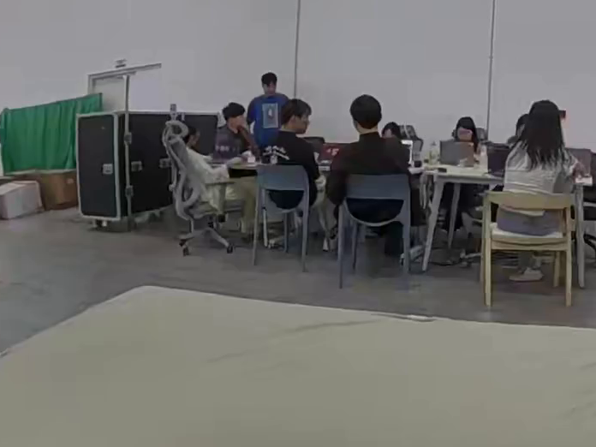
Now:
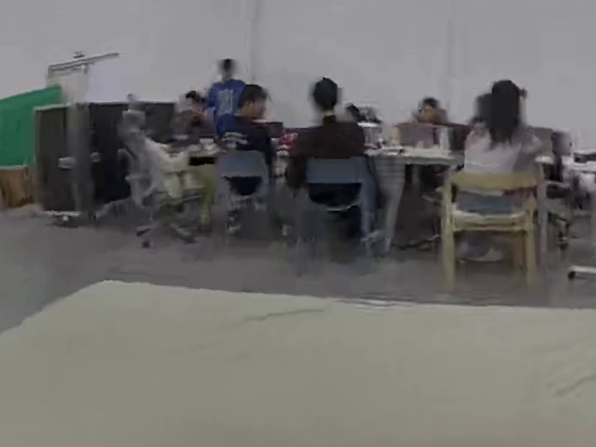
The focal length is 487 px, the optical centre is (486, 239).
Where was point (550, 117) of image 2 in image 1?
[588, 139]
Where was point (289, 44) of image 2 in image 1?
[327, 59]
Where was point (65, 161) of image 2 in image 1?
[107, 167]
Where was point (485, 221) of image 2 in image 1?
[523, 241]
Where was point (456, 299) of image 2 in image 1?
[494, 317]
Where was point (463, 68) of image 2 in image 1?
[502, 87]
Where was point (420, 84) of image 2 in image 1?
[459, 103]
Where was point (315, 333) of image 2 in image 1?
[354, 345]
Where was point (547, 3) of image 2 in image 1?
[585, 24]
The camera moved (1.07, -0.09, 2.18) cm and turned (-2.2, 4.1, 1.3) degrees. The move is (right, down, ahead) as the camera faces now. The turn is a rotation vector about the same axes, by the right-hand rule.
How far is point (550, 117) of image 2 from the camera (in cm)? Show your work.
In image 1: (588, 139)
Lens distortion: small
With the camera's turn undone = (588, 139) rotated by (2.2, -4.1, -1.3) degrees = (550, 119)
Parallax in y = 119 - 117 = 2 px, too small to triangulate
Depth ≈ 584.7 cm
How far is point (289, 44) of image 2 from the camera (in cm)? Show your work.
In image 1: (327, 59)
Lens distortion: too large to triangulate
Depth ≈ 556.7 cm
